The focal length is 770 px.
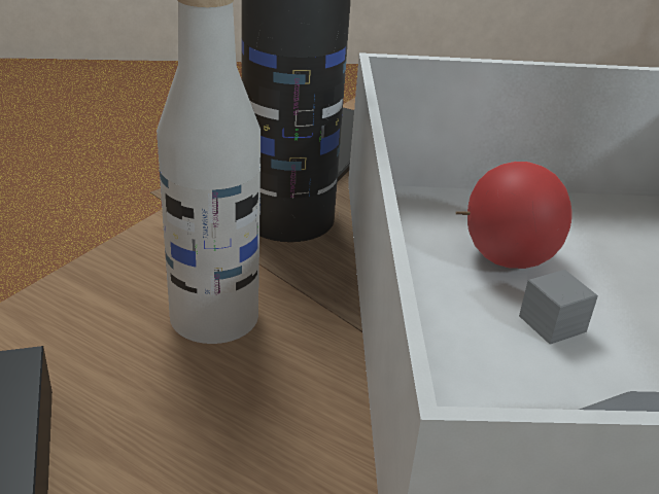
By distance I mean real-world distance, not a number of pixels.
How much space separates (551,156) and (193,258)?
35.6 cm

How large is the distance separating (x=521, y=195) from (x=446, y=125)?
0.137 metres

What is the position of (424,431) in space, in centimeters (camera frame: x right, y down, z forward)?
(3.7, 7.1, 29.6)

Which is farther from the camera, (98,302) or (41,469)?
(98,302)

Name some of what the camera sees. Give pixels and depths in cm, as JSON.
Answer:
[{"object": "block", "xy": [557, 306], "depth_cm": 50.0}]

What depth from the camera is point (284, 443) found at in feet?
1.433

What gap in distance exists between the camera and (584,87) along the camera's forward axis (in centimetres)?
63.9

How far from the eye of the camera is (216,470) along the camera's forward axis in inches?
16.44

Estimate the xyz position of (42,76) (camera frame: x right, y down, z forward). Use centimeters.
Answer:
(-102.0, -60.6, 274.6)

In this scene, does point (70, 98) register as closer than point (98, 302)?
No

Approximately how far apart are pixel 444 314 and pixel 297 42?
21.1cm

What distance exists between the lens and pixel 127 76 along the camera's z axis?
279.3 cm

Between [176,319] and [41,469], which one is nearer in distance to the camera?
[41,469]

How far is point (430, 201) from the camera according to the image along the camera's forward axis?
667 millimetres

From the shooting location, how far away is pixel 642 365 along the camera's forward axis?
0.504 metres

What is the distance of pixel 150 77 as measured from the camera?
2.798 metres

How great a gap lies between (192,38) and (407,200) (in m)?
0.302

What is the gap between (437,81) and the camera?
0.633 m
